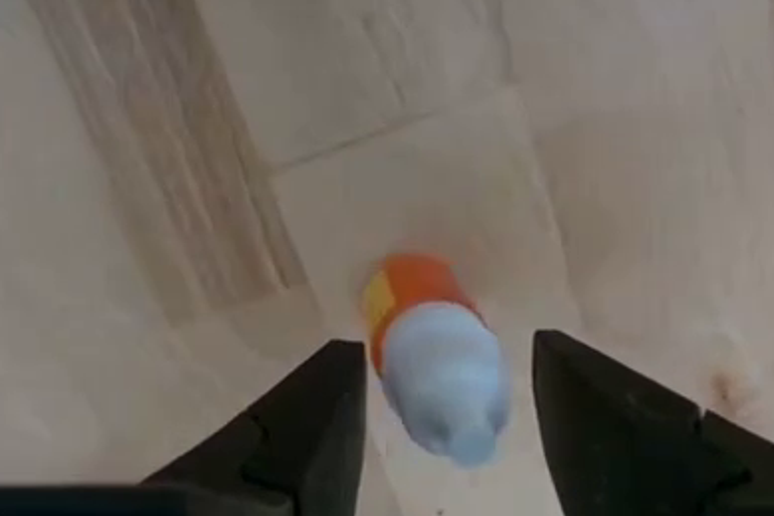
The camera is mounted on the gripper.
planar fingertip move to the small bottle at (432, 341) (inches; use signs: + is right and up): (-0.2, +0.3)
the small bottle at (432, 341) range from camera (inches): 3.8
